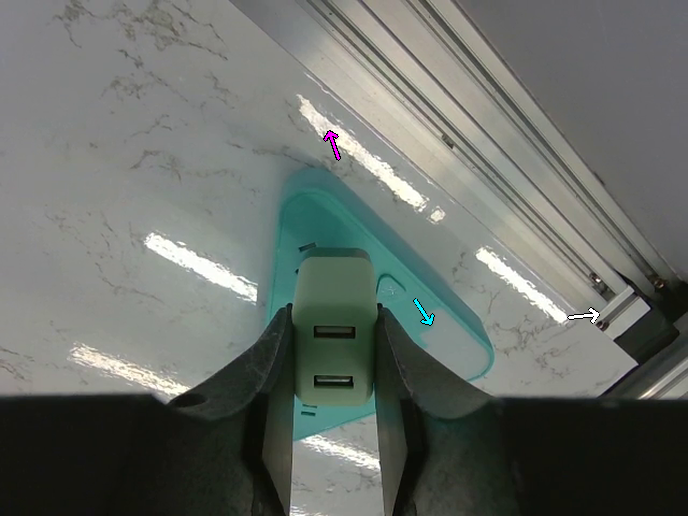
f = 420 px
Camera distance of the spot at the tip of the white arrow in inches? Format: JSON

{"value_in": 12.3}

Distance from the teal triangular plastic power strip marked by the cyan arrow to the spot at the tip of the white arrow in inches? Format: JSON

{"value_in": 6.0}

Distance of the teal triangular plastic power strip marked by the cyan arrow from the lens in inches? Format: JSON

{"value_in": 9.9}

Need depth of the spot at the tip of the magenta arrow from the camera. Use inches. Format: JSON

{"value_in": 7.5}

